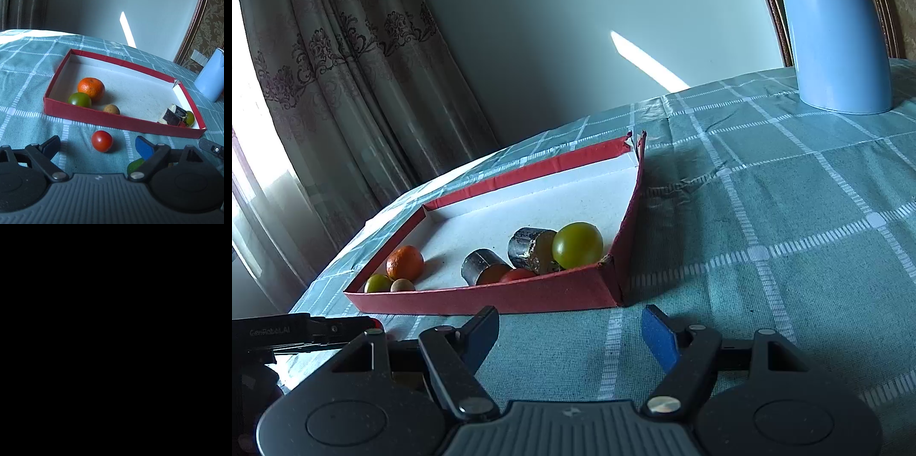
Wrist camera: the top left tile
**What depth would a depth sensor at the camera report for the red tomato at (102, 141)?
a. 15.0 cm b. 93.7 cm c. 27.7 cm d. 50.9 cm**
a.

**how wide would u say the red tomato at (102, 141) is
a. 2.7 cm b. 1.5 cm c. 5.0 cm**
a.

